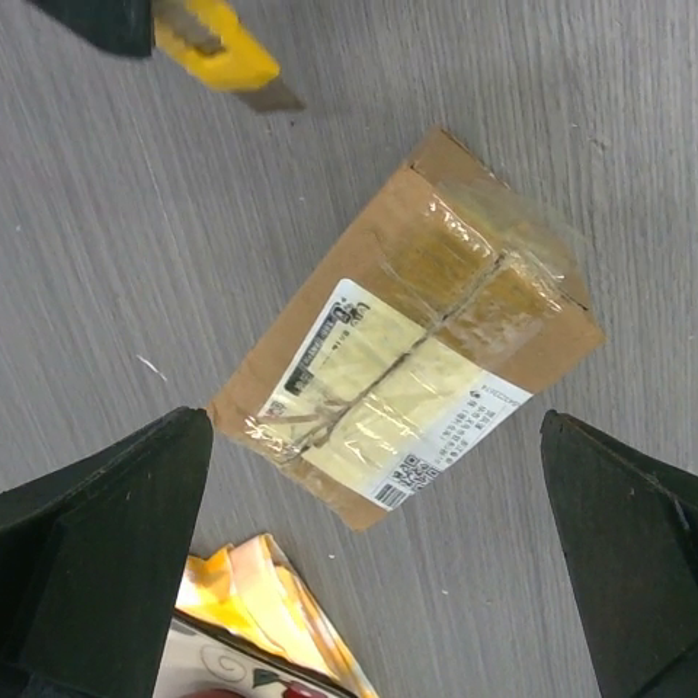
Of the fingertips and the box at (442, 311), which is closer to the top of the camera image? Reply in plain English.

The box at (442, 311) is nearer the top of the camera image than the fingertips.

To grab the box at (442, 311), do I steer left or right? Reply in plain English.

To center on the box at (442, 311), the arm must translate right.

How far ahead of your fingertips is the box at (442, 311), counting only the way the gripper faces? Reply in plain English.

Only counting the approach direction, the box at (442, 311) is forward of the fingertip plane by 40 mm.

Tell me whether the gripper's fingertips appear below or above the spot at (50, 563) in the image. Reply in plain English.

The gripper's fingertips appear above the spot at (50, 563) in the image.

